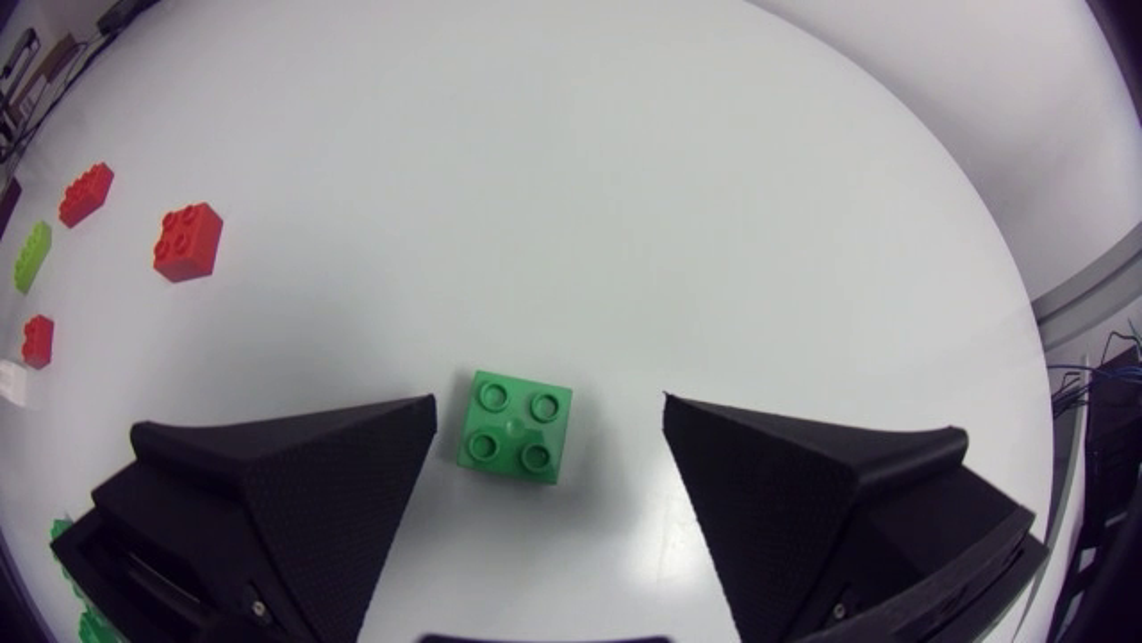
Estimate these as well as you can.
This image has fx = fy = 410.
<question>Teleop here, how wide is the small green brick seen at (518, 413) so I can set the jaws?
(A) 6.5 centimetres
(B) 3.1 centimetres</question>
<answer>(B) 3.1 centimetres</answer>
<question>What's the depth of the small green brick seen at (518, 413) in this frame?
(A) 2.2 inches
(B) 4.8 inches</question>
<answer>(B) 4.8 inches</answer>
